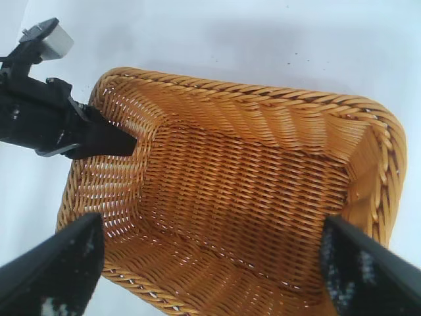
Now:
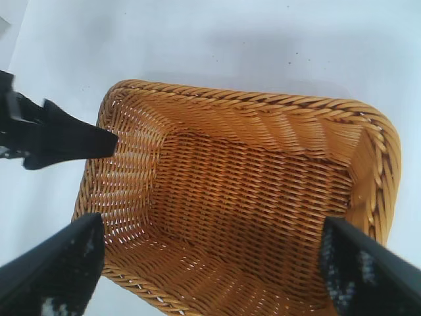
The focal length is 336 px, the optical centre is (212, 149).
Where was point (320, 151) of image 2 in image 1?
[318, 147]
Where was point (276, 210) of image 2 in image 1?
[272, 206]
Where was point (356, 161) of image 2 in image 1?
[356, 158]
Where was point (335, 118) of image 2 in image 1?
[340, 114]
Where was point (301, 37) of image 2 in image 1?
[301, 31]
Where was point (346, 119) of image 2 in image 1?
[352, 115]
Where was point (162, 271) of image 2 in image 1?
[154, 266]
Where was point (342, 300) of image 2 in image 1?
on the gripper
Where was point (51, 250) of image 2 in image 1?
on the gripper
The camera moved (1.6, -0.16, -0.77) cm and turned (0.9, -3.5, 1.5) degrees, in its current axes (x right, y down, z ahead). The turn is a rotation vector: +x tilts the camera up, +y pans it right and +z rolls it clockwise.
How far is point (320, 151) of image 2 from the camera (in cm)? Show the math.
Same point in image 1: (318, 147)
Lens distortion: small
Without the rotation = (318, 147) rotated by (-0.9, 3.5, -1.5) degrees = (341, 149)
Parallax in x = 341 - 320 = 21 px
Pixels from centre = 341 - 212 = 129 px
Depth = (focal length * move right - pixels from centre * move ahead) / parallax = (336 * 1.6 - 129 * (-0.77)) / 21 = (537.6 - (-99.33)) / 21 = 636.93 / 21 = 30.3 cm
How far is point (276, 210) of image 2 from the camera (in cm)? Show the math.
Same point in image 1: (272, 206)
Lens distortion: small
Without the rotation = (272, 206) rotated by (-0.9, 3.5, -1.5) degrees = (295, 210)
Parallax in x = 295 - 276 = 19 px
Pixels from centre = 295 - 212 = 83 px
Depth = (focal length * move right - pixels from centre * move ahead) / parallax = (336 * 1.6 - 83 * (-0.77)) / 19 = (537.6 - (-63.91)) / 19 = 601.51 / 19 = 31.7 cm
